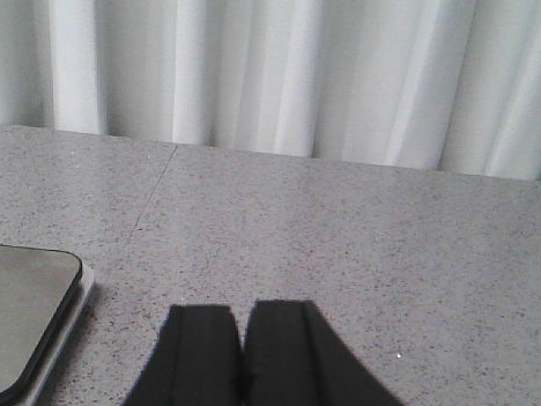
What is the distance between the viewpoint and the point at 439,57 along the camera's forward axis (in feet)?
2.15

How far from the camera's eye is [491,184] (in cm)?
69.3

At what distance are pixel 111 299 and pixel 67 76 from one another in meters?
0.36

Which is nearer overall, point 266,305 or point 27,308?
point 266,305

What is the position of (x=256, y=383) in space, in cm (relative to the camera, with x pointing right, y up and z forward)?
(-0.2, -2.7, 8.6)

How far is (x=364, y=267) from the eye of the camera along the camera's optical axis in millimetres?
511

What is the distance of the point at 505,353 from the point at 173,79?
466mm

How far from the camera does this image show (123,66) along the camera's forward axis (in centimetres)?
69.2

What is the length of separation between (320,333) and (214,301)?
0.36 metres

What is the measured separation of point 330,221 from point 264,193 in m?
0.08

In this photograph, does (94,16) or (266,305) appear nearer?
(266,305)

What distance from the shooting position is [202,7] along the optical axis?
63.5 centimetres

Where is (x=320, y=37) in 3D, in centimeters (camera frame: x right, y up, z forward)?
(5.7, 18.8, 65.0)

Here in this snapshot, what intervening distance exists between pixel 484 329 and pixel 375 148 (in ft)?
1.04

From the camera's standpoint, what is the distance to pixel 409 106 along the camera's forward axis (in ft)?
2.24

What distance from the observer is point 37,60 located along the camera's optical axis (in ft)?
2.32

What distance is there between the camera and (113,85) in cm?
69.7

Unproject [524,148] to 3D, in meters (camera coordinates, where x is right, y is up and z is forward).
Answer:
(0.299, 0.065, 0.703)

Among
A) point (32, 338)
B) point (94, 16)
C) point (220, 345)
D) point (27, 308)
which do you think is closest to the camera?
point (220, 345)

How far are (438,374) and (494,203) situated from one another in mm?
299

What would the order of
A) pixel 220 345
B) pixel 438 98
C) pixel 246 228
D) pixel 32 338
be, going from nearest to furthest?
pixel 220 345 < pixel 32 338 < pixel 246 228 < pixel 438 98

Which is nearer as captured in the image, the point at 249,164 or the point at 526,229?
the point at 526,229

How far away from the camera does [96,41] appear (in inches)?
25.66
